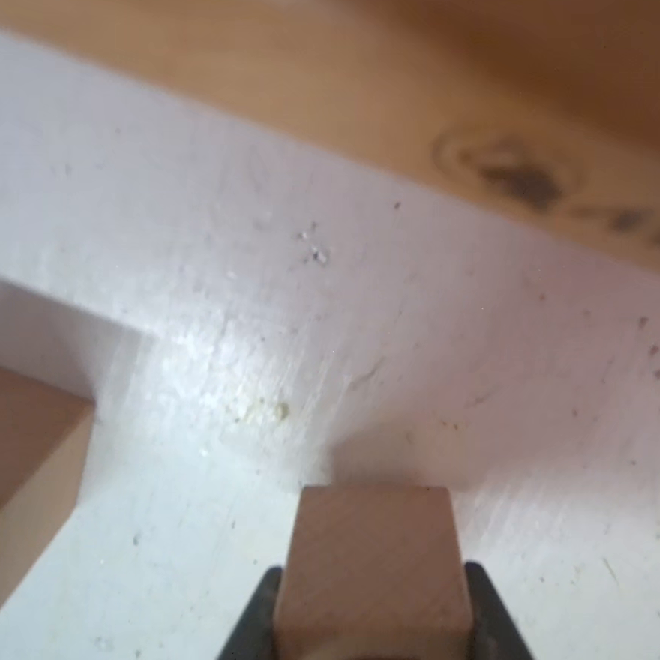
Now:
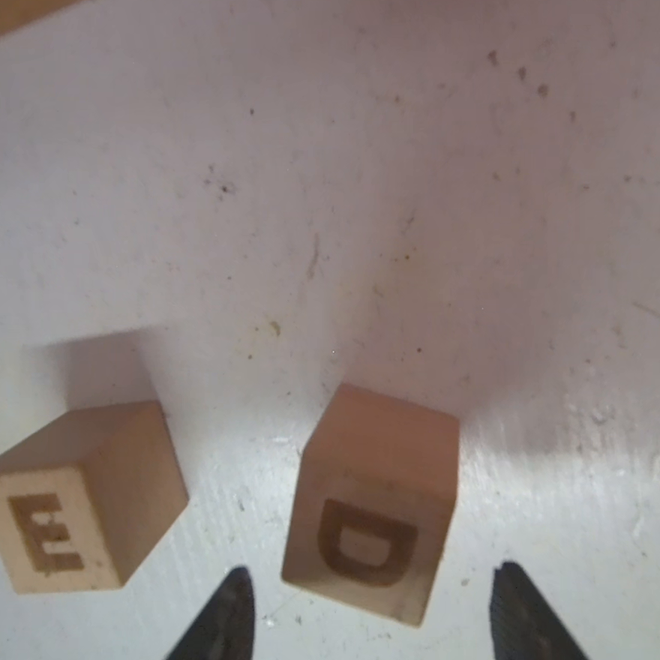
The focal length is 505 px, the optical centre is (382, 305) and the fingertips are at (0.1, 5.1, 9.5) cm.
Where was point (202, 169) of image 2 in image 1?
[303, 220]
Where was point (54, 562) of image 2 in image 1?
out of view
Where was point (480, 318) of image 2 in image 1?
[482, 507]
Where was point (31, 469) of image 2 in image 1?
out of view
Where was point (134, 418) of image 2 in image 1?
[68, 435]
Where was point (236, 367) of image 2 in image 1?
[215, 422]
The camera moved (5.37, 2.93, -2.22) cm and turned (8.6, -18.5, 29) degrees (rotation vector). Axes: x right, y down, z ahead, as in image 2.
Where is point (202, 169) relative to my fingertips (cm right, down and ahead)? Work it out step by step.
Same point in image 1: (303, 220)
Lens distortion: small
Without the rotation = (303, 220) rotated by (-8.6, 18.5, -29) degrees = (449, 302)
Parallax in x = 449 − 202 = 247 px
Pixels from centre = 449 − 382 = 67 px
Depth = (focal length × move right − pixels from centre × move ahead) ÷ parallax = (505 × 5.37 − 67 × (-2.22)) ÷ 247 = (2711.85 − (-148.74)) ÷ 247 = 2860.59 ÷ 247 = 11.6 cm
Right of the camera ≈ -4.1 cm
Down from the camera ≈ -2.9 cm
From the fingertips = (right, down, depth) − fingertips = (-4.1, -2.9, 11.6) − (0.1, 5.1, 9.5) = (-4.2, -8.0, 2.1) cm
Between the fingers? no
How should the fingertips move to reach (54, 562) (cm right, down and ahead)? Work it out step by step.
Same point in image 1: out of view, so can't triangulate
Depth ≈ 11.4 cm
Right of the camera ≈ -7.4 cm
Down from the camera ≈ 5.4 cm
From the fingertips = (right, down, depth) − fingertips = (-7.4, 5.4, 11.4) − (0.1, 5.1, 9.5) = (-7.5, 0.3, 1.9) cm
Between the fingers? no
